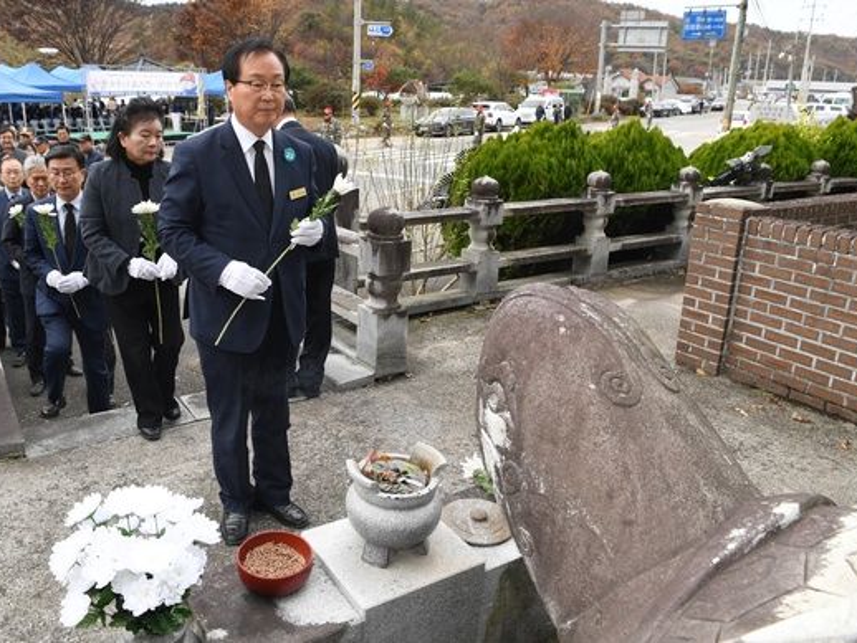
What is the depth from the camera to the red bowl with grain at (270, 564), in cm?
255.8
